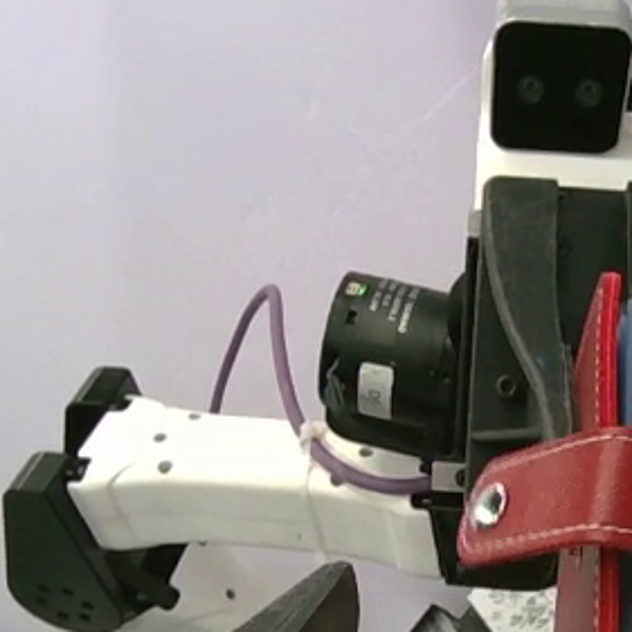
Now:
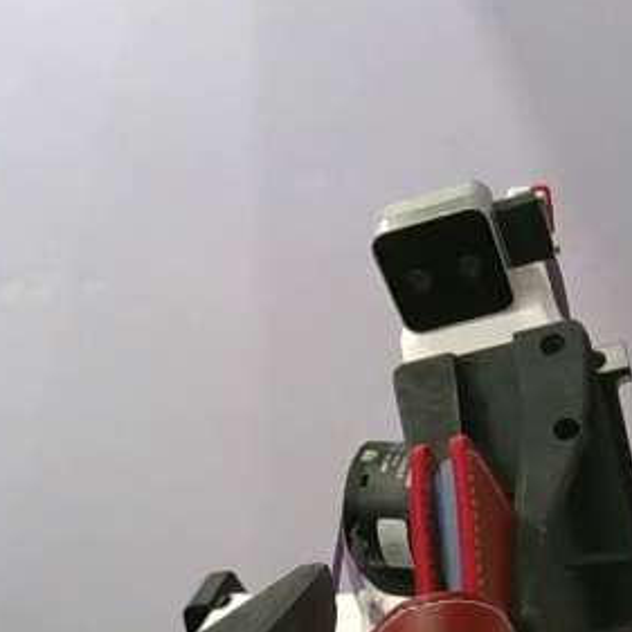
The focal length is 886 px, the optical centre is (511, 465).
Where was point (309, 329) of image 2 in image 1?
[167, 131]
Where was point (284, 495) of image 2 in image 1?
[144, 317]
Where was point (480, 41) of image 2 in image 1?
out of view
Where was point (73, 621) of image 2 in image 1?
out of view
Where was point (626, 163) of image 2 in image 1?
out of view
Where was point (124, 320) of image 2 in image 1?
out of view
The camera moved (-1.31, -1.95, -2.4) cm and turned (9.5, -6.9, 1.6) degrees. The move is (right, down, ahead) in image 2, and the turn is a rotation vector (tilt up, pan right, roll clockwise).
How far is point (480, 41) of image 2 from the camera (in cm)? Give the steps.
Same point in image 1: out of view, so can't triangulate
Depth by eye ≈ 85.4 cm
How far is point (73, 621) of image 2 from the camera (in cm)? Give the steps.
Same point in image 1: out of view, so can't triangulate
Depth by eye ≈ 82.1 cm
